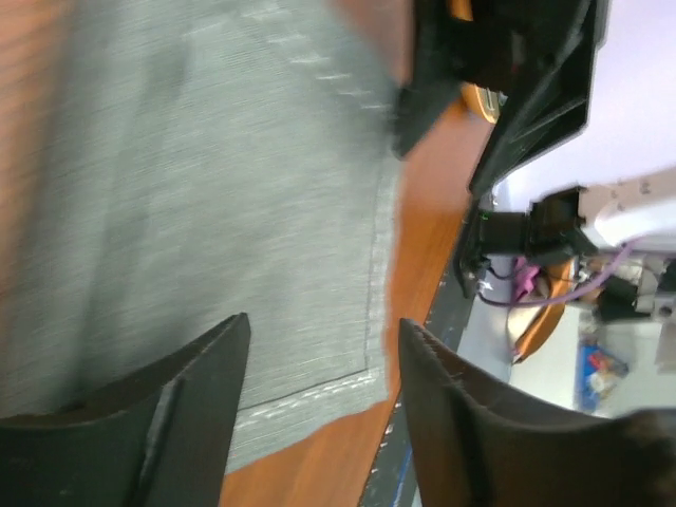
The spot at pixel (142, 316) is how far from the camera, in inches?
Around 6 inches
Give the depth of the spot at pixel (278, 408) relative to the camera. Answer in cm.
Around 22 centimetres
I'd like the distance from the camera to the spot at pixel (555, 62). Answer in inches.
Around 8 inches
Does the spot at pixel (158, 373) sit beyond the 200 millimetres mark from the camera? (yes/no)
No
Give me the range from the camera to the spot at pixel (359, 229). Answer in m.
Around 0.29 metres
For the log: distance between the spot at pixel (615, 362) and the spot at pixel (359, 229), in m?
Around 2.72 metres
